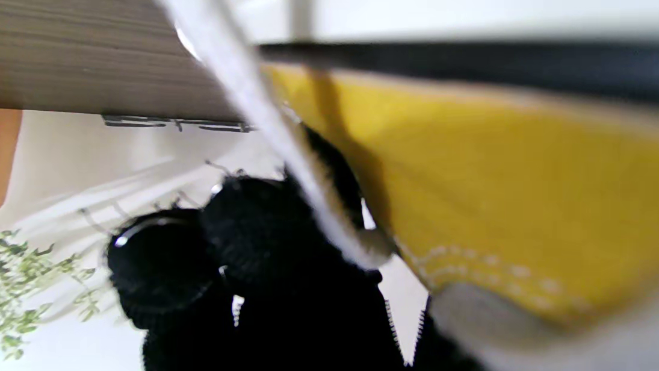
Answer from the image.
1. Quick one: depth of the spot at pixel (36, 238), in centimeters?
28.8
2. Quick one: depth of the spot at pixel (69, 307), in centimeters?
28.6
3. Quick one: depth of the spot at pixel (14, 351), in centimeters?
25.9
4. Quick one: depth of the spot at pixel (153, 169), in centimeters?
35.8
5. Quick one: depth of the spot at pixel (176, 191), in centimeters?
36.4
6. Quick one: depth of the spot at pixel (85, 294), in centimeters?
29.4
